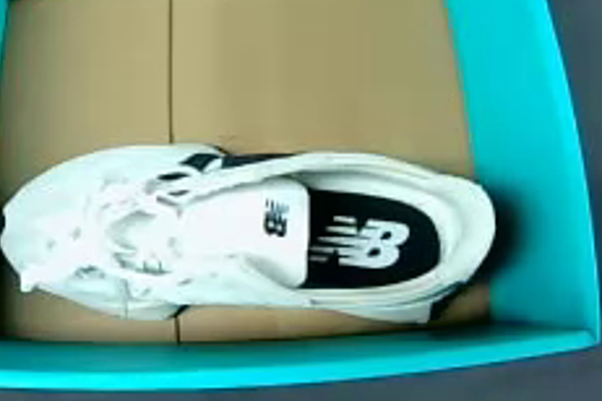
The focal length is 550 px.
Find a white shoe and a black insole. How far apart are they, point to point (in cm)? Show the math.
White shoe: pixel (126, 230), depth ≈ 28.2 cm
Black insole: pixel (371, 240), depth ≈ 31.3 cm
Difference in the image plane ≈ 13.4 cm
Depth difference = 31.3 - 28.2 = 3.1 cm
Straight-line distance = sqrt(difference in the image plane^2 + depth difference^2) = sqrt(13.4^2 + 3.1^2) = 13.8 cm
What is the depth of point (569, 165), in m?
0.23
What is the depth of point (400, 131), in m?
0.37
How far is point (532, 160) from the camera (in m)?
0.27
